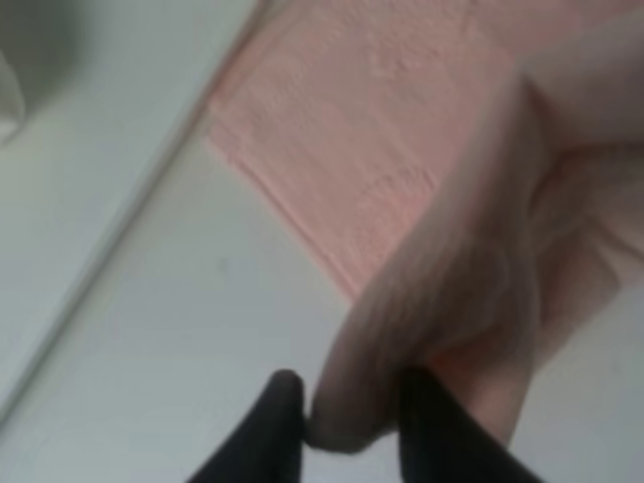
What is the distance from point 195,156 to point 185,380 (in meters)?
0.083

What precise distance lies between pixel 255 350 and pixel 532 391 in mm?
95

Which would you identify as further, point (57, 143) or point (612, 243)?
point (57, 143)

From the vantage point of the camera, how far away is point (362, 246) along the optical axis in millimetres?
207

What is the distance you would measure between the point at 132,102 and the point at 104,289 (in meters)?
0.072

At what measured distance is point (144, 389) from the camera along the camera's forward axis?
23.2 centimetres

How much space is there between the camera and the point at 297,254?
0.705ft

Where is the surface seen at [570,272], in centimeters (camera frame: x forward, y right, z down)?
(18.4, 7.4, 1.0)

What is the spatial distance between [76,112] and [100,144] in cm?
1.6

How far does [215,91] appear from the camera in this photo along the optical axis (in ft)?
0.726

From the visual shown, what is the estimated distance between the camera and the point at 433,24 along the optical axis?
0.196 meters

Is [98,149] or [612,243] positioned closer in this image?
[612,243]

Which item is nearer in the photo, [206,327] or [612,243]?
[612,243]

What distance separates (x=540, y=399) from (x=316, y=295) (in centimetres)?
8.0

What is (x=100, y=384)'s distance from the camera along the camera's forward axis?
0.237 m

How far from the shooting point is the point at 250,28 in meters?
0.217

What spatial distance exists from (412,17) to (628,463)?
15.4 centimetres

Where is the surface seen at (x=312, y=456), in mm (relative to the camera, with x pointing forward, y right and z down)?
(215, -3, 76)

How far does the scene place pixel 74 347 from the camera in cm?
23.9

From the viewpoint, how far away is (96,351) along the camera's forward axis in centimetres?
23.7

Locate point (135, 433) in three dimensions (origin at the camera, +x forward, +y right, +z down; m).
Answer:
(0.233, -0.070, 0.074)
